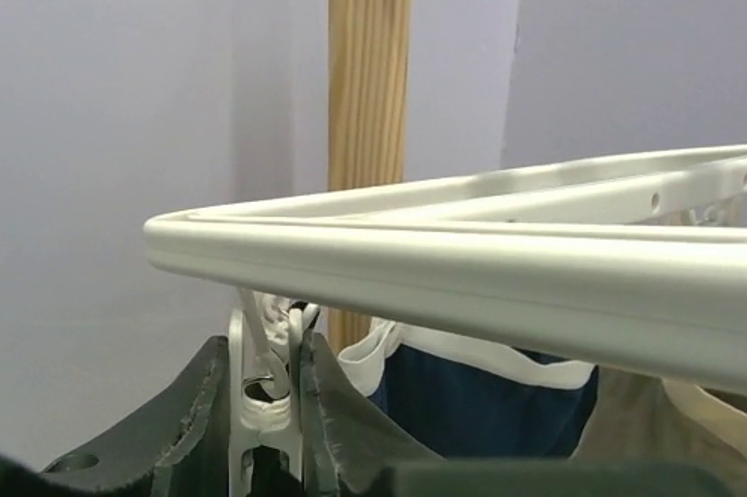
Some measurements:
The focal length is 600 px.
- Depth reading at the white clip at pixel column 256, row 419? Use cm. Number only.
= 14.2
- Which side of the fingers is the white clip at pixel column 256, row 419 on, and how far over? Use cm. Number only. Count right as positive.
= -0.3
